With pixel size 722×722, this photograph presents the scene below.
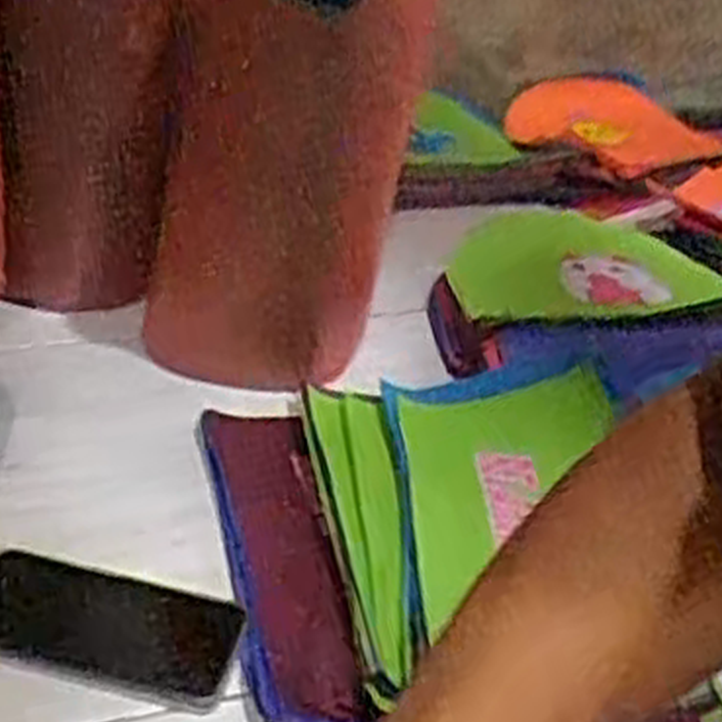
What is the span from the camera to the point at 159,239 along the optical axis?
3.349ft

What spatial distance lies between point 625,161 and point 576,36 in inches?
6.59

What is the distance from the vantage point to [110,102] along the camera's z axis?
825mm

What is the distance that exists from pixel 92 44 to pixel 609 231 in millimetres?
736

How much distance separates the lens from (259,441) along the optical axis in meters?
0.886

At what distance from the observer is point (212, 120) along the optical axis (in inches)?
35.70

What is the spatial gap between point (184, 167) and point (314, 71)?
13.6cm

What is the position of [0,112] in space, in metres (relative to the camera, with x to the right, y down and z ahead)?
(-0.247, -0.170, 0.802)

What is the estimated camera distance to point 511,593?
1.349 feet

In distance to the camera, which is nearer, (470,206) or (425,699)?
(425,699)

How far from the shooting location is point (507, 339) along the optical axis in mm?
966

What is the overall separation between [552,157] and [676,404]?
1.004 metres

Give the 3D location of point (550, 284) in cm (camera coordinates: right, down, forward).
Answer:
(19.5, -7.9, 124.0)

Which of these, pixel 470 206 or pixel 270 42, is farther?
pixel 470 206

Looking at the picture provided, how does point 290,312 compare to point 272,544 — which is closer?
point 272,544

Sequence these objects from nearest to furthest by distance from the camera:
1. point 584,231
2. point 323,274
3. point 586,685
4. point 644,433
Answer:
1. point 586,685
2. point 644,433
3. point 323,274
4. point 584,231

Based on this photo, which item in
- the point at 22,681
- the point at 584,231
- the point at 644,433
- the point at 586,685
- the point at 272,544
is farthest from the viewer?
the point at 584,231

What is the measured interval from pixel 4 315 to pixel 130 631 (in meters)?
0.394

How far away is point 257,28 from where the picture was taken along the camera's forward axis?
2.623ft

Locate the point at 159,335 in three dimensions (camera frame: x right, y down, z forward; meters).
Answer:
(-0.180, -0.023, 1.065)

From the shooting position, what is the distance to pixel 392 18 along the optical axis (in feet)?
3.046

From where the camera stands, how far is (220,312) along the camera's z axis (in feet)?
3.651

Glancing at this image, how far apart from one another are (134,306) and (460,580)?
0.393 meters
